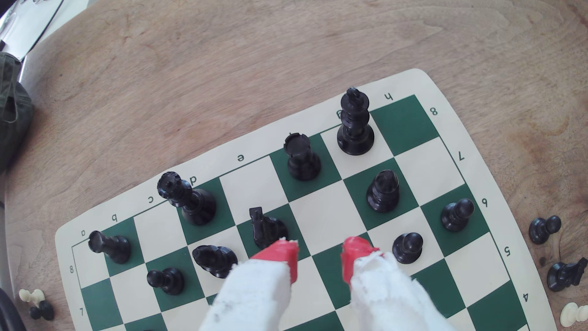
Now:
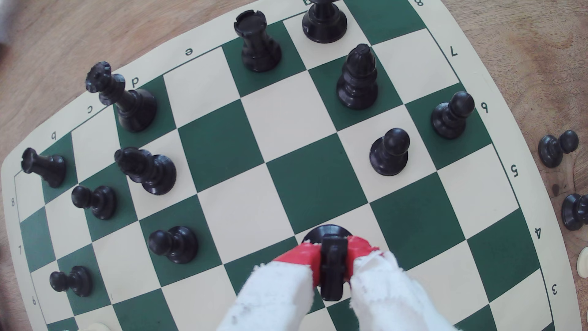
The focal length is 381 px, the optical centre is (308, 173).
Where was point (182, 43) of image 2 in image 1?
[234, 148]
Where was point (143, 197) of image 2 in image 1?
[209, 279]
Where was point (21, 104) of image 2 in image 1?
[73, 180]
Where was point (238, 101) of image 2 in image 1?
[287, 205]
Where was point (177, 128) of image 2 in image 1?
[236, 225]
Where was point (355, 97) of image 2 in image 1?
[380, 204]
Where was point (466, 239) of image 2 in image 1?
[466, 307]
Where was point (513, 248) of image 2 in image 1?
[503, 312]
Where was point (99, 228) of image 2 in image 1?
[167, 301]
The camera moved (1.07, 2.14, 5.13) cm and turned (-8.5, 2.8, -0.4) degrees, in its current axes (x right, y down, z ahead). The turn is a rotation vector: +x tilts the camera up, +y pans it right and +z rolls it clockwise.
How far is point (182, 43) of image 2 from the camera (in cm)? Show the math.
In image 1: (234, 148)
Lens distortion: too large to triangulate
Estimated depth ≈ 20.1 cm
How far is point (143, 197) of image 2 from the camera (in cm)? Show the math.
In image 1: (209, 279)
Lens distortion: too large to triangulate
Estimated depth ≈ 18.3 cm
